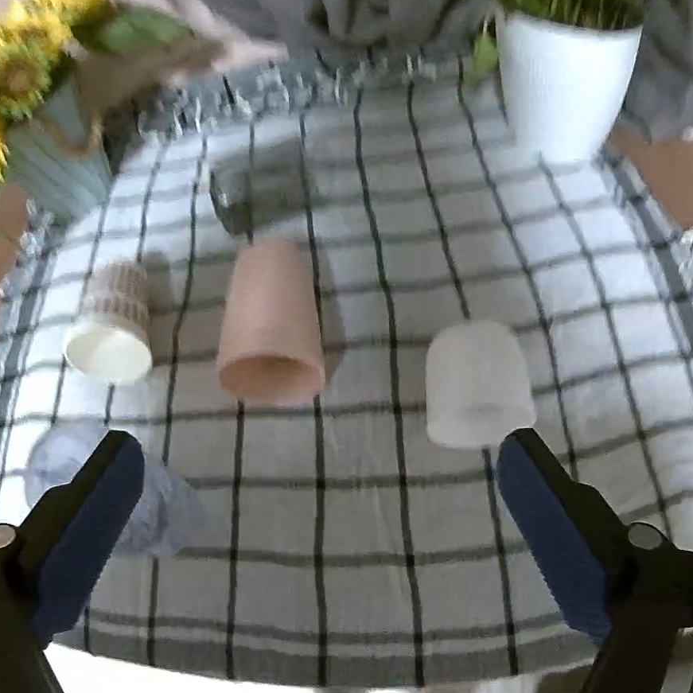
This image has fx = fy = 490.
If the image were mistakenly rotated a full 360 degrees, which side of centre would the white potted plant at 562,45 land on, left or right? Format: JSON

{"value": "right"}

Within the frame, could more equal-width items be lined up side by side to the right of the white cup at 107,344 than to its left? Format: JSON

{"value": "yes"}

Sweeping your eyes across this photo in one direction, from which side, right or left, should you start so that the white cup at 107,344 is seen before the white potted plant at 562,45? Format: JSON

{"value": "left"}

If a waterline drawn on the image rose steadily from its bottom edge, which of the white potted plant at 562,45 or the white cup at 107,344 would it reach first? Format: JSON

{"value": "the white cup"}

